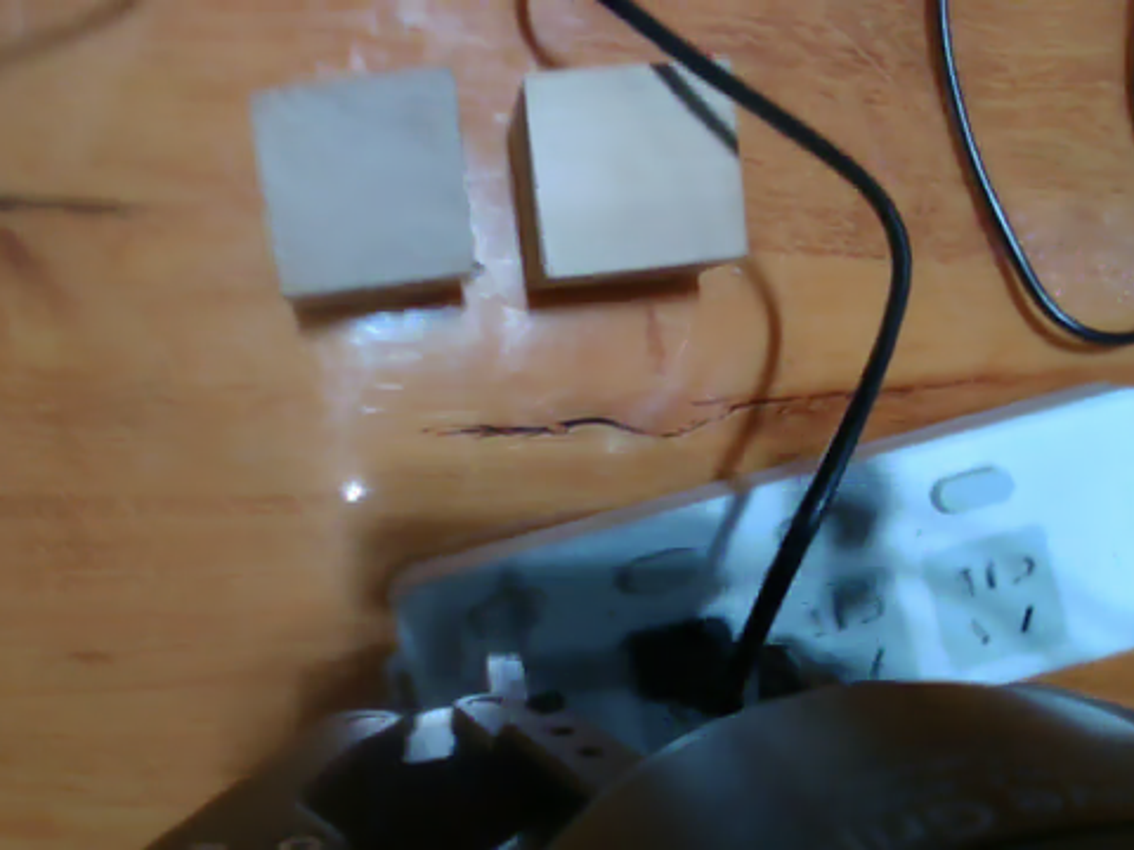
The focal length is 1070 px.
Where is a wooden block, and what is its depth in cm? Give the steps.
Position in the image: (360, 138)
Endpoints: (350, 78), (380, 289)
Apparent size = sqrt((380 - 350)^2 + (289 - 78)^2) = 213 px
Real size: about 5.0 cm
Depth = focal length * real size / apparent size = 1070 * 5.0 / 213 = 25.1 cm
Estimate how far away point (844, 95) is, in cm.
31.0
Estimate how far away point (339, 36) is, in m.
0.304
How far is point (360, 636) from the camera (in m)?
0.315
